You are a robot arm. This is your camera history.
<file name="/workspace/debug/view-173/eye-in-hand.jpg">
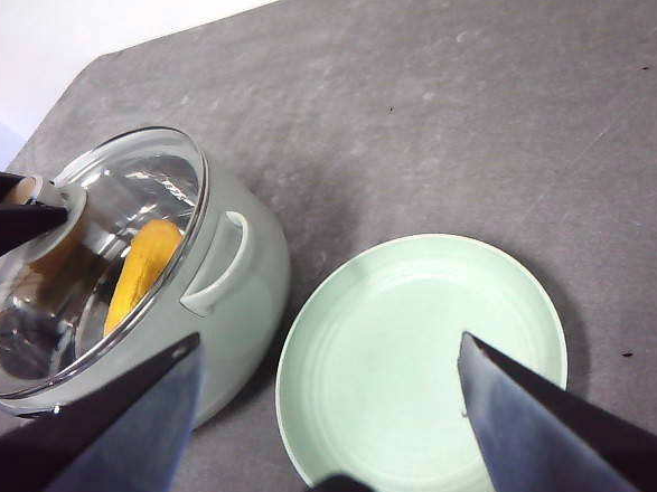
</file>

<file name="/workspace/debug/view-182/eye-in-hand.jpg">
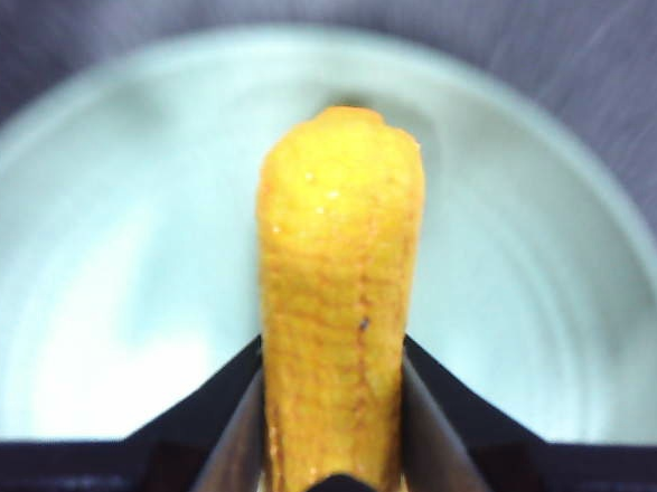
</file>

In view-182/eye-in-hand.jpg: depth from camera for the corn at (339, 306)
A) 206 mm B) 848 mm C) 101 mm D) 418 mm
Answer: C
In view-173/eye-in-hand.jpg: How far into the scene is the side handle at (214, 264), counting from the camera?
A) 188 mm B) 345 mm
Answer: B
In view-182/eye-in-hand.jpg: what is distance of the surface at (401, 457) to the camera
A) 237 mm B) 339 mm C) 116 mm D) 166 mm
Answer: C
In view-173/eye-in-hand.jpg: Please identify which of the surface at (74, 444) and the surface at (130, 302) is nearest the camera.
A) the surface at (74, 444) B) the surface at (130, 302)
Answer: A
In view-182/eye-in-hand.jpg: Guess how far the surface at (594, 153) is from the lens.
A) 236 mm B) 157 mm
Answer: B
